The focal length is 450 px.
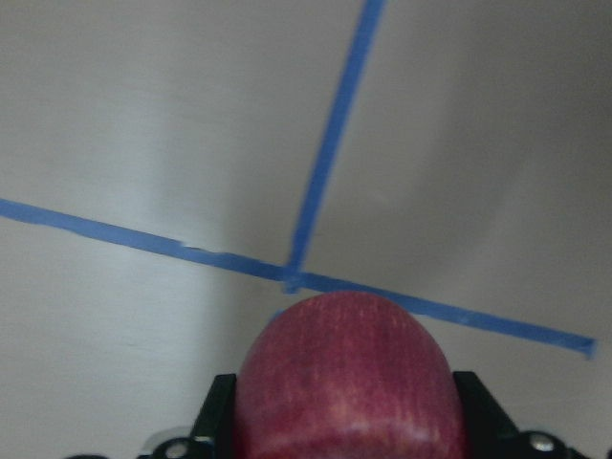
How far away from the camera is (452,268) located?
272 mm

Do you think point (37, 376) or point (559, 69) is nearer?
point (559, 69)

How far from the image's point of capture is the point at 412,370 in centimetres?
13.2

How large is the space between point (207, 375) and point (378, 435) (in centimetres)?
19.9

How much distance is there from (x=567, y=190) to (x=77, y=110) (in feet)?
0.91

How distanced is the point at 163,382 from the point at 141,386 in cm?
1.5

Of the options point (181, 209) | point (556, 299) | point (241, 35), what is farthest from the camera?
point (556, 299)

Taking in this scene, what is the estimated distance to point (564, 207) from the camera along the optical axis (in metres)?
0.26

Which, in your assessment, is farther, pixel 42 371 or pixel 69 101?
pixel 42 371

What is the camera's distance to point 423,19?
0.23 metres

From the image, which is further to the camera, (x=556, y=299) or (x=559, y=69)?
(x=556, y=299)

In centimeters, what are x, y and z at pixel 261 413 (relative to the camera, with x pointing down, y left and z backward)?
(5.2, 1.5, -12.6)

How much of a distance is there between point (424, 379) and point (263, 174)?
154mm

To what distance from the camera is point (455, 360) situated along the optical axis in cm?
29.2

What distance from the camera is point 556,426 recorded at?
0.31 meters

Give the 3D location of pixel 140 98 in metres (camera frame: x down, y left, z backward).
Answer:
(-0.069, 0.092, -0.237)

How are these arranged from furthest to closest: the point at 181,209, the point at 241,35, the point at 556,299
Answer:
the point at 556,299 → the point at 181,209 → the point at 241,35

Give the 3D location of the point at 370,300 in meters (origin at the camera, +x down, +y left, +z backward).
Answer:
(0.025, -0.019, -0.154)

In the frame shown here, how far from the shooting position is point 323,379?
12.6 centimetres

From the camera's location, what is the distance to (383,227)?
0.861 feet

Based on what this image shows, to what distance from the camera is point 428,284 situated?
27.5 cm

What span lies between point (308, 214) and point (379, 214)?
0.04 m

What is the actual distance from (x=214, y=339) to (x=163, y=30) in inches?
7.14
